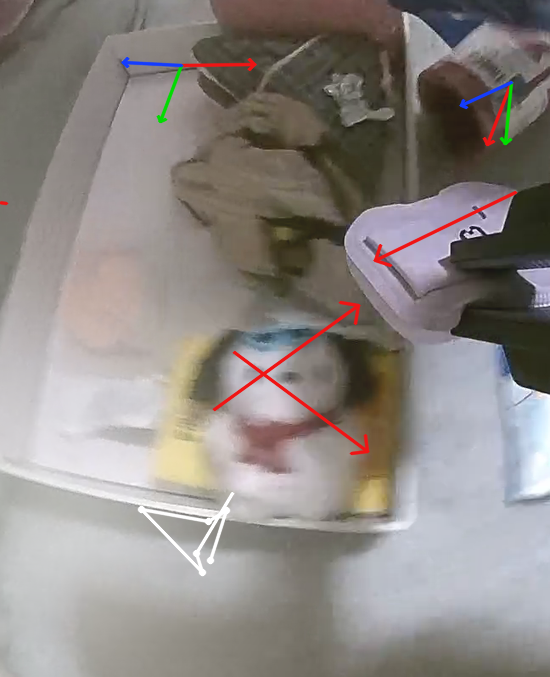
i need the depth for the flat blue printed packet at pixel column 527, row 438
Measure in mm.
202

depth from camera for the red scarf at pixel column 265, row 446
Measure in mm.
174

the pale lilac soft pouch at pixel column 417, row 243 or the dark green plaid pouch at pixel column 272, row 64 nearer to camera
pale lilac soft pouch

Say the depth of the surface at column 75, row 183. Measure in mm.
275

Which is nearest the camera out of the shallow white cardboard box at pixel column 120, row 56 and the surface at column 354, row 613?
surface at column 354, row 613

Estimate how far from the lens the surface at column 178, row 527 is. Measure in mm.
237

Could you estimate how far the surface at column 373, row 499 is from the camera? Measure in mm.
197

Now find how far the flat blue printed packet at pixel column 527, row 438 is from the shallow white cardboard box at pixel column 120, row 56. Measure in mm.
325

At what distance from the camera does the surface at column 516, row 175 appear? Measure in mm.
235

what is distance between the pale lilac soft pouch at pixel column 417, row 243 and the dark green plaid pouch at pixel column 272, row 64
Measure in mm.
155

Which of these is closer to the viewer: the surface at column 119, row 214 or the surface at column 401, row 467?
surface at column 401, row 467

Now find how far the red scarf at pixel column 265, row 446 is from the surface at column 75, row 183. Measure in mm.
195

